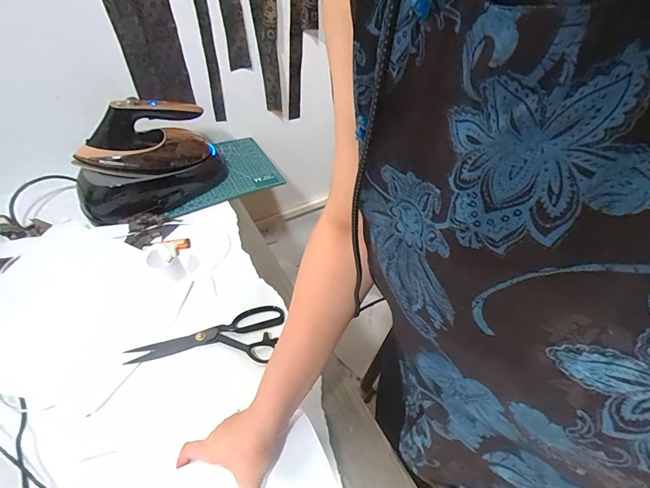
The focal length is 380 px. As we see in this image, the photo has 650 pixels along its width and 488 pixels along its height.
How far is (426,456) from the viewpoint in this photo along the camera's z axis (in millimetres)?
398

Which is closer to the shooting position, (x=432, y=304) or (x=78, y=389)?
(x=432, y=304)

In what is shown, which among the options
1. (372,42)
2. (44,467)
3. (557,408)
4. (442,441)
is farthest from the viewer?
(44,467)

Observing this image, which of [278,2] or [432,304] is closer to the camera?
[432,304]

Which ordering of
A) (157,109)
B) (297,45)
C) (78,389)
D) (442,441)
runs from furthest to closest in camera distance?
(297,45)
(157,109)
(78,389)
(442,441)

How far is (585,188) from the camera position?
130mm

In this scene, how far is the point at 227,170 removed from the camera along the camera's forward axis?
0.898 meters

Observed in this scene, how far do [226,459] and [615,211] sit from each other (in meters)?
0.405

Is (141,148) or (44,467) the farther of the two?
(141,148)

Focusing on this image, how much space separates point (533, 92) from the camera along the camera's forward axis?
133 millimetres

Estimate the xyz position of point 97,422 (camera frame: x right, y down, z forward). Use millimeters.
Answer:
(-318, 250, 521)

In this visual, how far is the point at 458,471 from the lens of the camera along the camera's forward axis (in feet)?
1.273

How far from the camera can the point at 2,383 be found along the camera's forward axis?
544mm

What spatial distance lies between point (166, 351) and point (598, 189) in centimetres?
60.9

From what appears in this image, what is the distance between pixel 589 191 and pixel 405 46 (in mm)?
113

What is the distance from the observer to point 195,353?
592 mm

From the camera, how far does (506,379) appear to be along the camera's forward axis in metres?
0.204

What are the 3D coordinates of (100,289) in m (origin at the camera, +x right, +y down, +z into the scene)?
(-0.426, 0.087, 0.710)

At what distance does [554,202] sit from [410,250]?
88 mm

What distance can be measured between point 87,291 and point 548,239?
777 mm

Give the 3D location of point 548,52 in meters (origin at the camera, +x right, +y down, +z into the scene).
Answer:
(0.071, -0.061, 0.121)

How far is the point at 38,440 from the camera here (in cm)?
50.0

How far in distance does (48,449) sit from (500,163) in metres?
0.633
